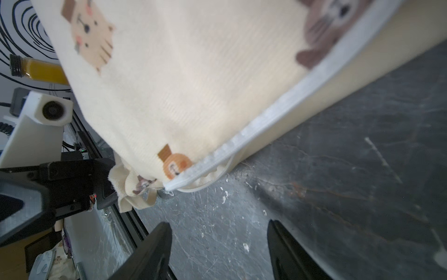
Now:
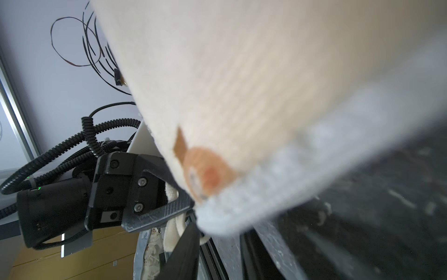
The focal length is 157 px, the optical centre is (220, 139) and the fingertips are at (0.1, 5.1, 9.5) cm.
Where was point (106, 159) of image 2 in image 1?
[46, 169]
